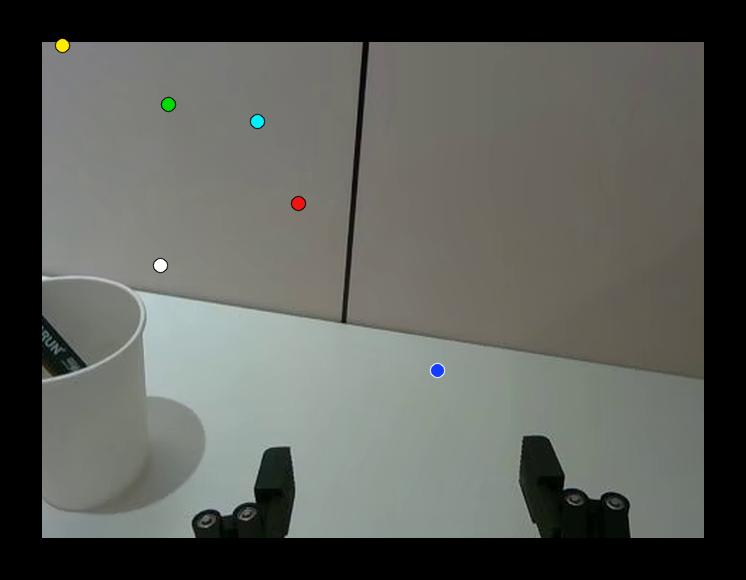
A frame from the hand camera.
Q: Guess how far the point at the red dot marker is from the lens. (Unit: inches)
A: 17.0 inches
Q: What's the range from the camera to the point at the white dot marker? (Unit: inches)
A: 19.1 inches
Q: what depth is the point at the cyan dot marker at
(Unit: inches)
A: 15.7 inches
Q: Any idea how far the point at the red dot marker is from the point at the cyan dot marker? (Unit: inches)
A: 2.6 inches
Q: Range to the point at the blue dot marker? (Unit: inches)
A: 17.7 inches
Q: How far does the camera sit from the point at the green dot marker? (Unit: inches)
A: 15.8 inches
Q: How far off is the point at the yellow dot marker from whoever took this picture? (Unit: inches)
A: 15.3 inches
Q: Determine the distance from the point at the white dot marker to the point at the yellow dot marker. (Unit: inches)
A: 7.1 inches
